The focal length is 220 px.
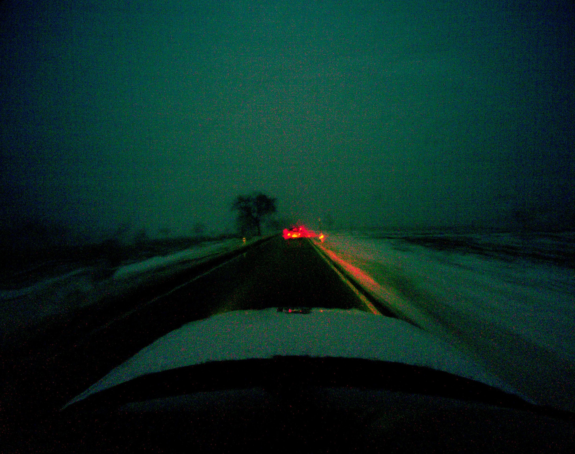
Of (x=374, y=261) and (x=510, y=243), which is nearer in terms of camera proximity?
(x=374, y=261)

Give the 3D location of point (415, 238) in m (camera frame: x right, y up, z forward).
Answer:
(11.34, -1.19, 19.66)

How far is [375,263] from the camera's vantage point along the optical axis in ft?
28.4

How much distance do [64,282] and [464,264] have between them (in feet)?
49.0

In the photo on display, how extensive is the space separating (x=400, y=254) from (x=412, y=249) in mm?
2425

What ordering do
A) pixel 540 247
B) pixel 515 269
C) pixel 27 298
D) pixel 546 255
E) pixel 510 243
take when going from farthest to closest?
1. pixel 510 243
2. pixel 540 247
3. pixel 546 255
4. pixel 515 269
5. pixel 27 298

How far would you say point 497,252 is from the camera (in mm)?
10672

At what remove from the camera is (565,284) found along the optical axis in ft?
17.9

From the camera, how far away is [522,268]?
7.48 metres

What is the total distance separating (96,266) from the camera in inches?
465

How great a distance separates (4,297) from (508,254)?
1907 cm

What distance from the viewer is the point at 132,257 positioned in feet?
49.2

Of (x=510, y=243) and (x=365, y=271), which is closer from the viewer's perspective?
(x=365, y=271)

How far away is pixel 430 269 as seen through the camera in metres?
7.45

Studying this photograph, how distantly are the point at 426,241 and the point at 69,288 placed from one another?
819 inches

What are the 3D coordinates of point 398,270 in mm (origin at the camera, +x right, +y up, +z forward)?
(3646, -1514, 7325)

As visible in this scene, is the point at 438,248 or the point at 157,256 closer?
the point at 438,248

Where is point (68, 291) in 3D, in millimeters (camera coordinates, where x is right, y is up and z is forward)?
(-5954, -1732, 5745)

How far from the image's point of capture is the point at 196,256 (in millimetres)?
12828

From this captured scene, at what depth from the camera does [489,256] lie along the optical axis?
398 inches

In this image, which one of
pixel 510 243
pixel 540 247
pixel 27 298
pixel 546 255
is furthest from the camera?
pixel 510 243

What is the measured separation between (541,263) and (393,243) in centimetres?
938

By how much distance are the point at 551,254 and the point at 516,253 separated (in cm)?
122
